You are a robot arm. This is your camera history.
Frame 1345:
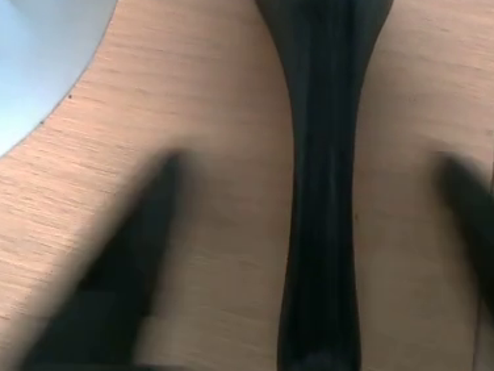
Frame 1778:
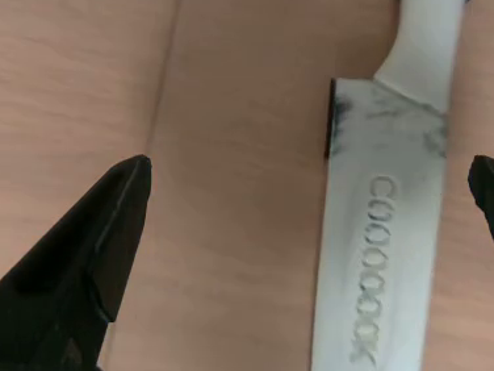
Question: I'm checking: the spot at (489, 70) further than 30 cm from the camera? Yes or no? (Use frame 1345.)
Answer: no

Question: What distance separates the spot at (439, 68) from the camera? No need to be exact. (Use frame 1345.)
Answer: 14 cm

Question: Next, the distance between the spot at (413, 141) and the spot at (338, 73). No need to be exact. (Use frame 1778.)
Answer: 3 cm

